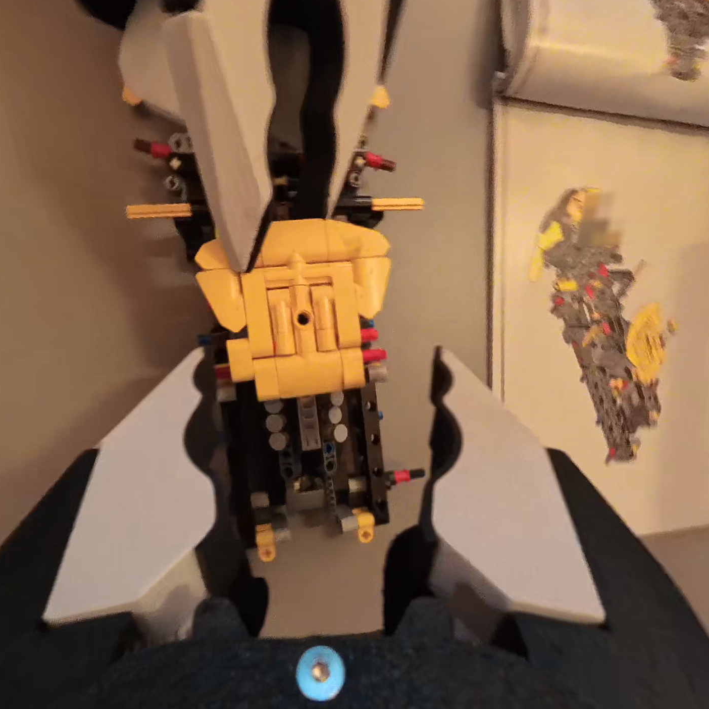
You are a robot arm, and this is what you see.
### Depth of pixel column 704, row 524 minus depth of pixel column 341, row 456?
About 8.6cm

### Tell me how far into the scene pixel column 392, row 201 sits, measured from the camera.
About 18.2cm

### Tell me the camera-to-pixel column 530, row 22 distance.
About 22.0cm

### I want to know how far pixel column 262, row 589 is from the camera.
About 19.9cm

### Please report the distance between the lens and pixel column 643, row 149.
About 26.9cm

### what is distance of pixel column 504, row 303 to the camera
About 24.3cm

